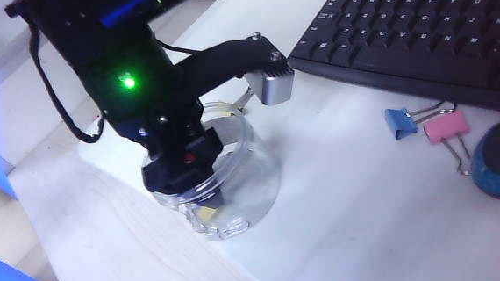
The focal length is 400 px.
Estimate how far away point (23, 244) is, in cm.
207.2
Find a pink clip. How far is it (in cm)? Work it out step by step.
Position in the image: (448, 126)
Endpoints: (442, 116), (449, 138)
Apparent size = √((449 − 442)² + (138 − 116)²) = 23 px
Real size ≈ 1.7 cm
Depth = focal length × real size / apparent size = 400 × 1.7 / 23 = 29.6 cm
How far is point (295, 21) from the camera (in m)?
0.49
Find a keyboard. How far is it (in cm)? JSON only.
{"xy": [409, 25], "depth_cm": 34.3}
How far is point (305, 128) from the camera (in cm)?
36.9
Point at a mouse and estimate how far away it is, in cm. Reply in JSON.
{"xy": [485, 164], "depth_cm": 23.8}
